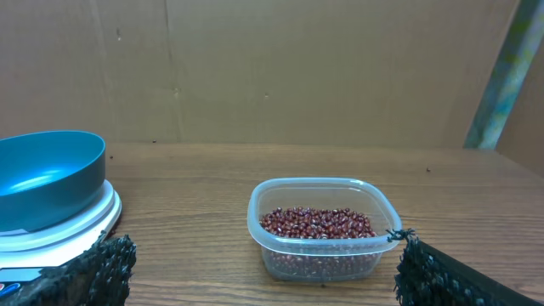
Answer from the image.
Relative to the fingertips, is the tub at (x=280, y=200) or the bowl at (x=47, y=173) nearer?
I'd say the tub.
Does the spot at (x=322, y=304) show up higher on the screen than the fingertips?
No.
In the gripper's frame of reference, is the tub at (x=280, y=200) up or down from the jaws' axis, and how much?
The gripper's vertical error to the tub at (x=280, y=200), expressed in its own frame, is 5.2 inches down.
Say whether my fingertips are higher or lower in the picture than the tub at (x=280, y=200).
In the picture, the fingertips appear lower than the tub at (x=280, y=200).
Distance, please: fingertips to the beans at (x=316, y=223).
The fingertips are 9.4 inches from the beans at (x=316, y=223).
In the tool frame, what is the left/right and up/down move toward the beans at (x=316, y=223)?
Aligning the claw with the beans at (x=316, y=223) in the tool frame takes 2.1 inches right and 5.4 inches down.
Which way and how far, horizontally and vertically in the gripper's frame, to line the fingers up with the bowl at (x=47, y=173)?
In the gripper's frame, pointing the fingers straight at the bowl at (x=47, y=173) calls for a shift of 12.7 inches left and 4.8 inches down.
